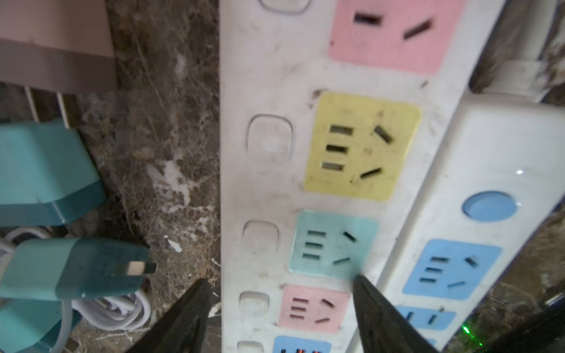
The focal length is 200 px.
Which would a vertical shutter slit moving right-to-left across the frame expose last, the teal plug located at <76, 268> or the blue-socket power strip located at <504, 146>?
a) the blue-socket power strip
b) the teal plug
Answer: b
Which side of the blue-socket power strip located at <504, 146> is the midpoint between the teal plug located at <76, 268> and the blue-socket power strip located at <504, 146>, right or left?
a) left
b) right
Answer: a
